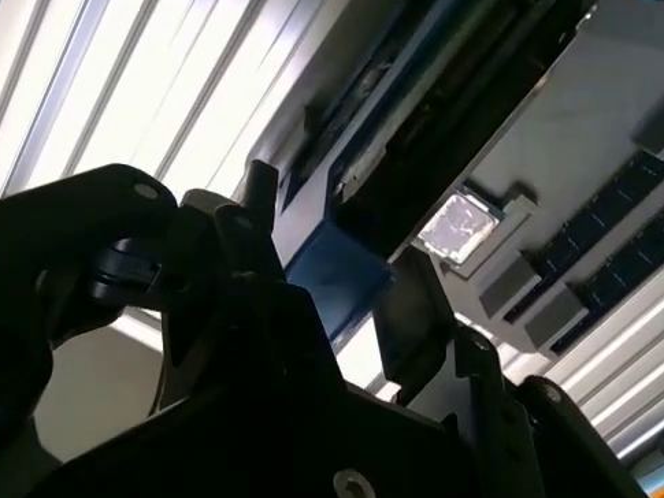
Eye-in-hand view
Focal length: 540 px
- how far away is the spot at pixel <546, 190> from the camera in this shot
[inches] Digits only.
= 10.8
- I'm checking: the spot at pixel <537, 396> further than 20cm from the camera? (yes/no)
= No.
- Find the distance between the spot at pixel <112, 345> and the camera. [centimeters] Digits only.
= 32.8
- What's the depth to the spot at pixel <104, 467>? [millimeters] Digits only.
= 60
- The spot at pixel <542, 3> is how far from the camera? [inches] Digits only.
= 4.0
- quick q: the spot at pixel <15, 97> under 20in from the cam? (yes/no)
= Yes.
